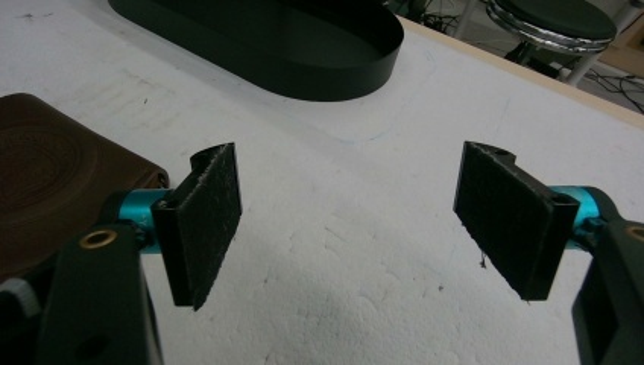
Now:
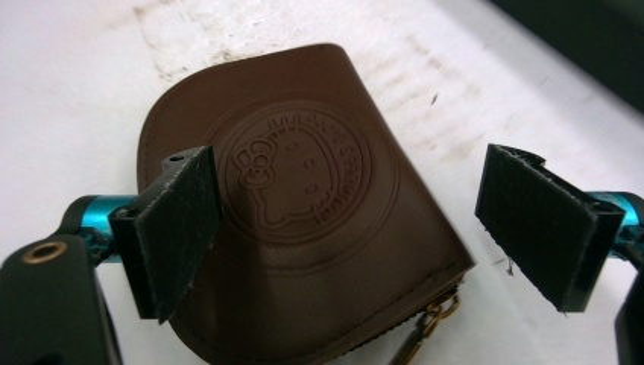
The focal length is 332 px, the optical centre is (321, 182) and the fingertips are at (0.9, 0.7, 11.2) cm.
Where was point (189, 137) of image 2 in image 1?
out of view
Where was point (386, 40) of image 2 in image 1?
[106, 74]
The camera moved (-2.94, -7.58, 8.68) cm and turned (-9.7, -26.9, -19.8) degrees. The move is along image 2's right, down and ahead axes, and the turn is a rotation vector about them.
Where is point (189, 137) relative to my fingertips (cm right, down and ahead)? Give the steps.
In image 1: out of view, so can't triangulate
Depth by eye ≈ 11.0 cm
Right of the camera = (x - centre x) · depth / focal length = (189 - 321) · 11.0 / 332 = -4.4 cm
Down from the camera = (y - centre y) · depth / focal length = (137 - 182) · 11.0 / 332 = -1.5 cm
Offset = (right, down, depth) - fingertips = (-4.4, -1.5, 11.0) - (0.9, 0.7, 11.2) = (-5.3, -2.2, -0.2) cm
If I closed now, would that point be between the fingertips? no
